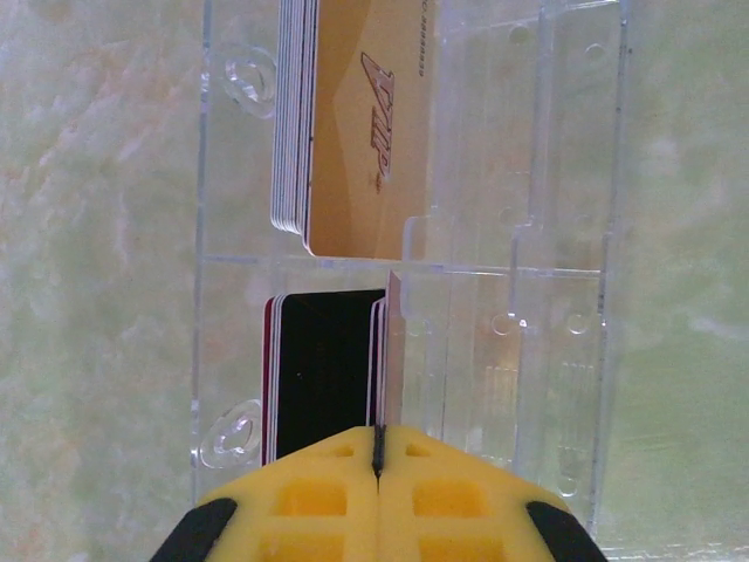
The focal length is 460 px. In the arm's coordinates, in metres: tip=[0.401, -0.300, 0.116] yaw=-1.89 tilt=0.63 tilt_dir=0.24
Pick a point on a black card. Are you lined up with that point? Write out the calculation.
Black card: pixel (322, 363)
Where the gripper would land, going straight down: (468, 359)
Error right in the image ≈ -0.021 m
Error up in the image ≈ 0.009 m
Image right, in the arm's axes = (cos(yaw), sin(yaw)) = (cos(-1.89), sin(-1.89)) = (-0.314, -0.949)
Image up, in the arm's axes = (-sin(yaw), cos(yaw)) = (0.949, -0.314)
Move = error right * image right + error up * image up = -0.021 * (-0.314, -0.949) + 0.009 * (0.949, -0.314) = (0.015, 0.017) m
Target = tip + move = (0.401, -0.300) + (0.015, 0.017) = (0.416, -0.283) m
Length of the move = sqrt(0.015^2 + 0.017^2) = 0.023 m
Lined up (within 0.02 m)? 0.023 >= 0.02, so no
